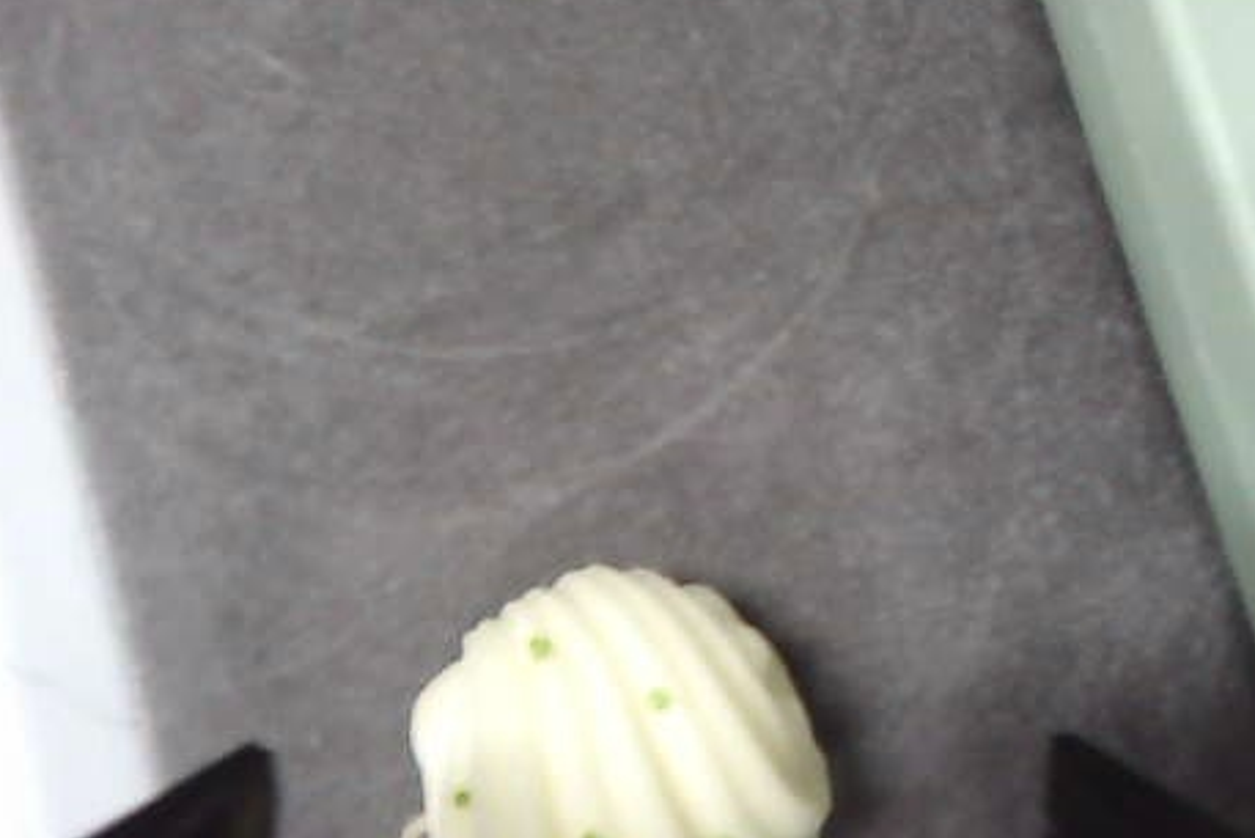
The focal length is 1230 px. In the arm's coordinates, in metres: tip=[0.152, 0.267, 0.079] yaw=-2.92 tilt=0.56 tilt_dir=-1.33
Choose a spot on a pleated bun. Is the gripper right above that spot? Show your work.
Pleated bun: pixel (624, 798)
Where the gripper would land: (670, 770)
Offset right in the image ≈ -0.006 m
Offset up in the image ≈ -0.004 m
Image right, in the arm's axes = (cos(yaw), sin(yaw)) = (cos(-2.92), sin(-2.92)) = (-0.976, -0.220)
Image up, in the arm's axes = (-sin(yaw), cos(yaw)) = (0.220, -0.976)
Move = offset right * image right + offset up * image up = -0.006 * (-0.976, -0.220) + (-0.004) * (0.220, -0.976) = (0.005, 0.005) m
Target = tip + move = (0.152, 0.267) + (0.005, 0.005) = (0.157, 0.272) m
Distance to move = sqrt(0.005^2 + 0.005^2) = 0.007 m
Lined up (within 0.02 m)? 0.007 < 0.02, so yes
